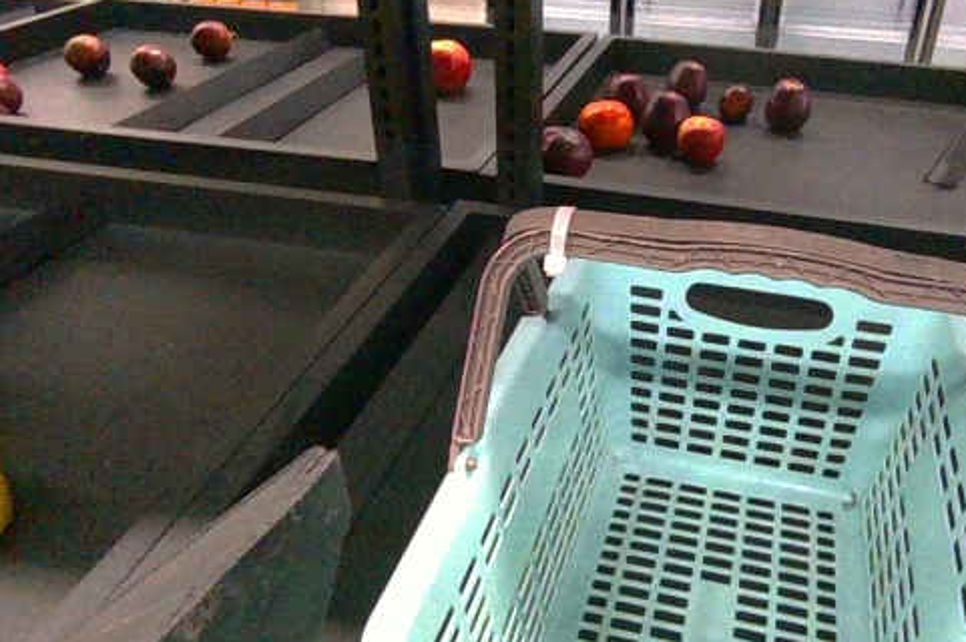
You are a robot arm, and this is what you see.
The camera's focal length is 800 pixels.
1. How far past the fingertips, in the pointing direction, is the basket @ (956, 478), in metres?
Something like 0.252 m.
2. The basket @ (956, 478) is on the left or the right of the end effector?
Hmm, right.
